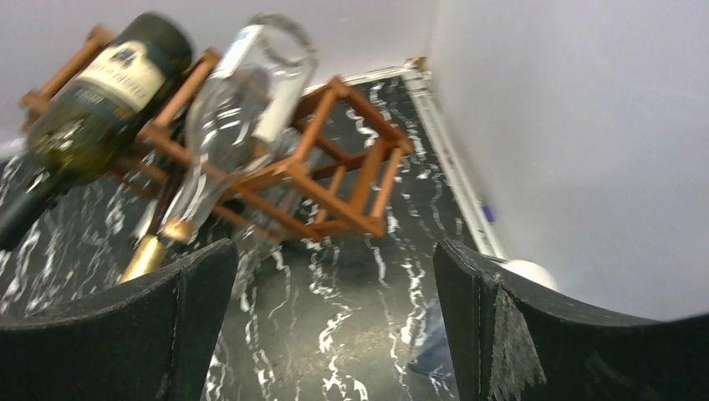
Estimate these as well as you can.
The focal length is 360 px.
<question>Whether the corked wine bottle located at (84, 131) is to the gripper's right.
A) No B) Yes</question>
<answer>A</answer>
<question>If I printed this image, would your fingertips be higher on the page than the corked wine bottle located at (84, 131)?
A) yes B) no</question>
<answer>B</answer>
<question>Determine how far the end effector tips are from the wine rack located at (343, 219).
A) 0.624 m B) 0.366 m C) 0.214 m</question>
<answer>C</answer>
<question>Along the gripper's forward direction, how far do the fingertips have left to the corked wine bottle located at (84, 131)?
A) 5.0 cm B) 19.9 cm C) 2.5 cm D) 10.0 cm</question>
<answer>B</answer>
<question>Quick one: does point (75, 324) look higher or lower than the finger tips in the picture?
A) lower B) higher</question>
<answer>A</answer>
